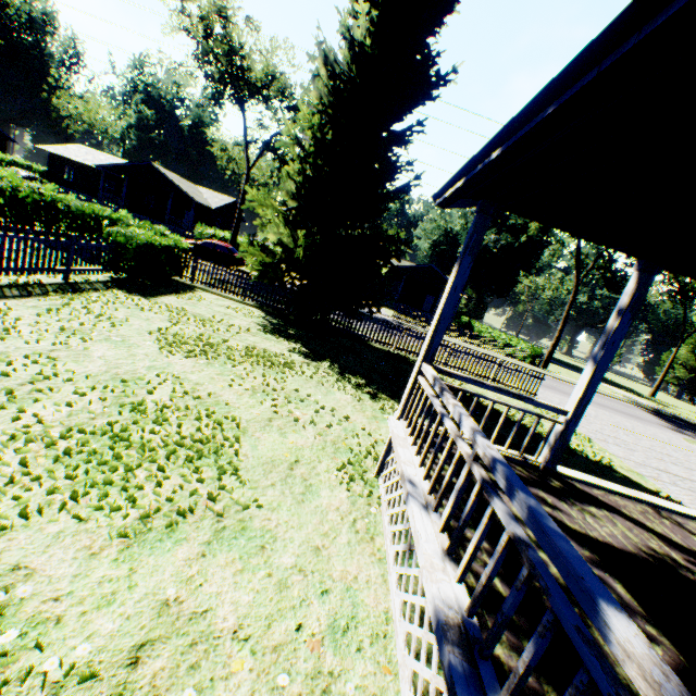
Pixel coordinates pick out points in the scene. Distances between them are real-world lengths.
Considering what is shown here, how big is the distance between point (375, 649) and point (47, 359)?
254 inches

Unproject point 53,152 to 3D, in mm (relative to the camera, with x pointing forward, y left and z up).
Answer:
(40500, 34235, 22718)

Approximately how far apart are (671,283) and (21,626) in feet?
227

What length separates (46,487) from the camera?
138 inches

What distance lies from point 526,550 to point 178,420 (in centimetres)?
497

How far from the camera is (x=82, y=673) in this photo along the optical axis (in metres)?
2.23

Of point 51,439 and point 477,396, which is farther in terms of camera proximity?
point 477,396

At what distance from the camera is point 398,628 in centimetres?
324

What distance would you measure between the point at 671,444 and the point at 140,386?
2377 cm

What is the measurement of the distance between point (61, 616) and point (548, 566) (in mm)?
4115

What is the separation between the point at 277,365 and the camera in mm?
9172

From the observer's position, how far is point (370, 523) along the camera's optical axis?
460 centimetres

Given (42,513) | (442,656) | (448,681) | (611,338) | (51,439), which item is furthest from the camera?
(611,338)

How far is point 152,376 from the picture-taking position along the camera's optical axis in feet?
21.2

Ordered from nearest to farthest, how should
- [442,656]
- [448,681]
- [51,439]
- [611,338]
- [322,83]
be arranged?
[448,681]
[442,656]
[51,439]
[611,338]
[322,83]

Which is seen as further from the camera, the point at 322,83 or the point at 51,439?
the point at 322,83

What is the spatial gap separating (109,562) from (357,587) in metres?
2.33

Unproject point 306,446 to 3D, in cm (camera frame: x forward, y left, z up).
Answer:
(590, 71, -167)

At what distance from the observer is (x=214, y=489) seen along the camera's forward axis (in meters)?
4.25

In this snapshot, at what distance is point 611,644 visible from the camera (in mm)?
1372

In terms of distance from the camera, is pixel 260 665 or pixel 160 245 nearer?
pixel 260 665

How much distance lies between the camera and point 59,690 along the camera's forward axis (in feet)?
7.02

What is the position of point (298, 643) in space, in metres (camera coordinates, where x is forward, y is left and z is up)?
(2.90, 0.41, -2.46)
